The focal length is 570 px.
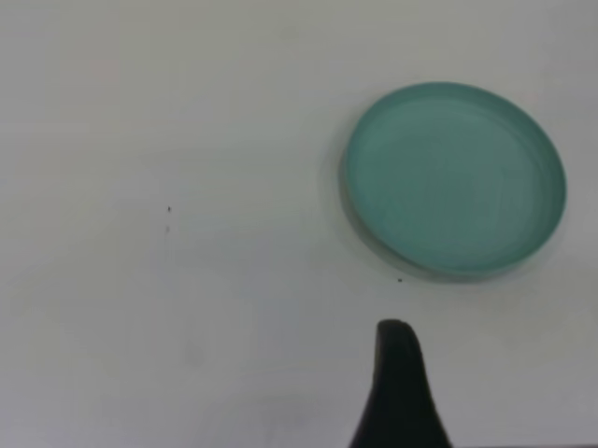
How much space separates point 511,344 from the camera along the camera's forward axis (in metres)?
0.462

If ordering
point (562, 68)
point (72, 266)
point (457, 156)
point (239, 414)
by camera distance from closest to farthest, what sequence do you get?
point (239, 414) → point (72, 266) → point (457, 156) → point (562, 68)

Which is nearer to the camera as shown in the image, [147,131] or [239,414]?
[239,414]

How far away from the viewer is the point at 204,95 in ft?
1.823

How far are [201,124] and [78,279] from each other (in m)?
0.179

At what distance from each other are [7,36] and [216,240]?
0.312 meters

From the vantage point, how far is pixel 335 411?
43.5 centimetres

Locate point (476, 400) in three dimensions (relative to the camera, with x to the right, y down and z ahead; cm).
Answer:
(13.2, 13.1, 44.3)

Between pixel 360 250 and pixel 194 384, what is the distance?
0.174 meters

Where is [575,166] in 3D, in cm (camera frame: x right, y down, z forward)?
(25.1, -6.0, 53.7)

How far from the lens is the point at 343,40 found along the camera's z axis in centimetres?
59.3

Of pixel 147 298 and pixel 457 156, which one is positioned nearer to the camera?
pixel 147 298

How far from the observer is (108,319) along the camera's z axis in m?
0.457

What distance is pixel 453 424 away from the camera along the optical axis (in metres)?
0.435

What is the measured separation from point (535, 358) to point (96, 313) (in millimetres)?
351

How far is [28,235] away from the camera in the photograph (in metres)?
0.485

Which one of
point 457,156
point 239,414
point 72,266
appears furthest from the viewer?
point 457,156

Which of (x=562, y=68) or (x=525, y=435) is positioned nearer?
(x=525, y=435)

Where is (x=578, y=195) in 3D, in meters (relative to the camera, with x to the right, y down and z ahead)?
(0.248, -0.032, 0.524)

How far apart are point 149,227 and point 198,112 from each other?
12.6 centimetres

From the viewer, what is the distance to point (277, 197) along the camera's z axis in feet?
1.677

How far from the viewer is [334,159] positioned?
0.531 m

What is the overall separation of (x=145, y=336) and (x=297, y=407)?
0.432ft
